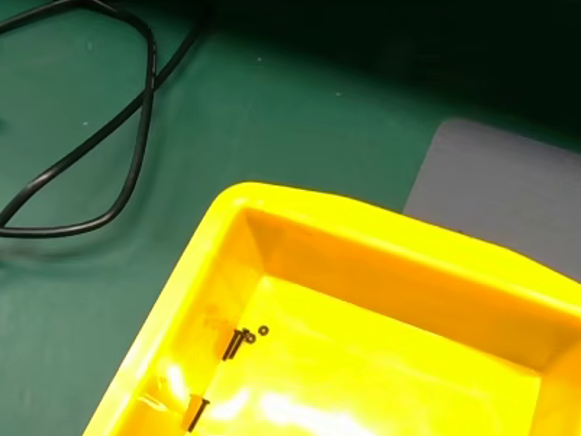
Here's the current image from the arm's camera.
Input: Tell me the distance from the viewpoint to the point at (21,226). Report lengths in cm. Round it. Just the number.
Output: 24
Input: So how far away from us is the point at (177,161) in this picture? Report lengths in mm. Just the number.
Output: 258
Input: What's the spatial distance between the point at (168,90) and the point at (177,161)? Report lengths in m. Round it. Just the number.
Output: 0.05
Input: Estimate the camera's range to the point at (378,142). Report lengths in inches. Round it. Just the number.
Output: 10
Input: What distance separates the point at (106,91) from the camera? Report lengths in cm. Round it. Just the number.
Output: 28
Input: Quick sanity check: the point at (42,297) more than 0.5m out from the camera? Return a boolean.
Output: False
